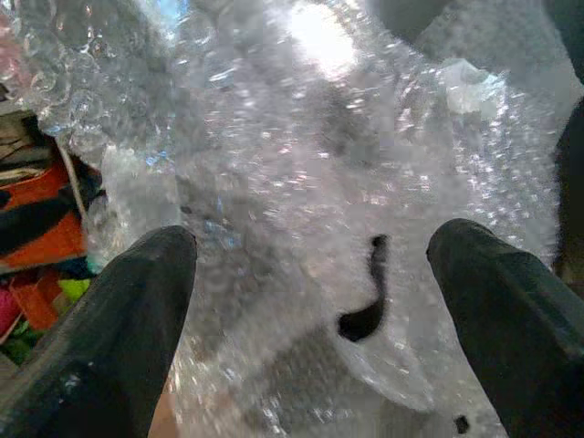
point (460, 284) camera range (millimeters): 89
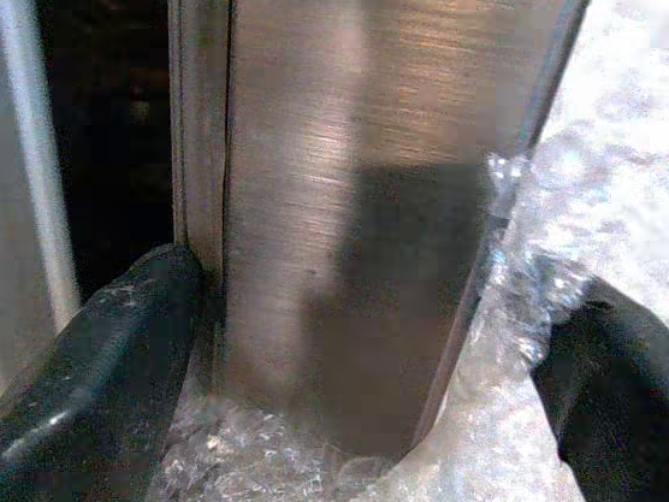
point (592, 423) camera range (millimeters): 72
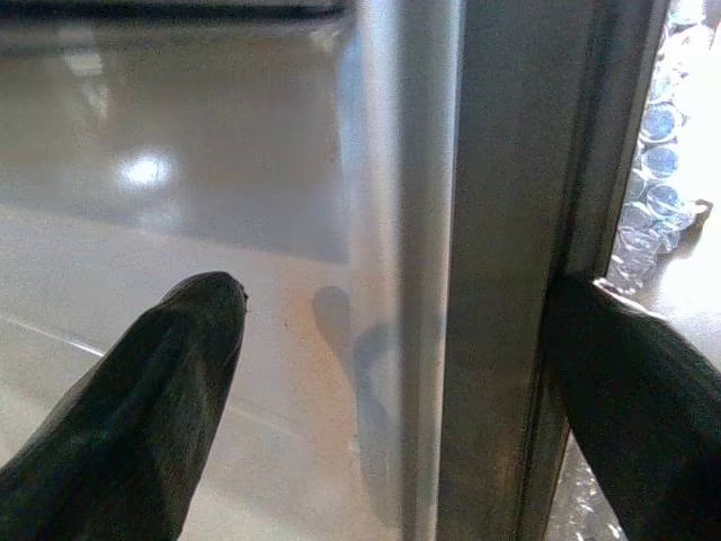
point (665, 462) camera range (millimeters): 63
